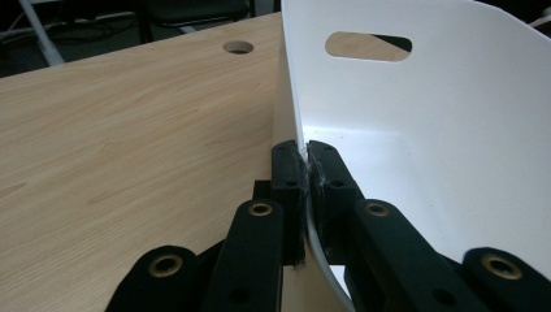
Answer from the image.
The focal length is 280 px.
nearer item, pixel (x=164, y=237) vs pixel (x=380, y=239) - pixel (x=380, y=239)
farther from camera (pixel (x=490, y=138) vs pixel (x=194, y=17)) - pixel (x=194, y=17)
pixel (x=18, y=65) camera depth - 1.442 m
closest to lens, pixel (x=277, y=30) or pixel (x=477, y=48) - pixel (x=477, y=48)
